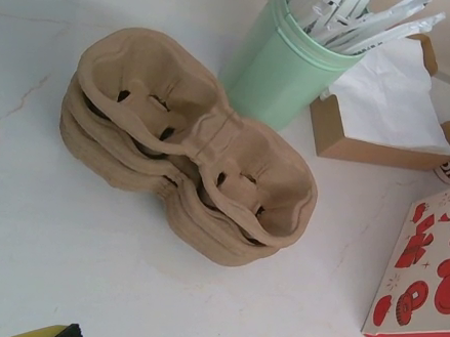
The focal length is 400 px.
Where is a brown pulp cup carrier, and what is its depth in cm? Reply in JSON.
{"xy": [145, 108], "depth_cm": 35.0}
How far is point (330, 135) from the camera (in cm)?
49.2
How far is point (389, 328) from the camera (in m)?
0.430
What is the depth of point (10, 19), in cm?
38.3
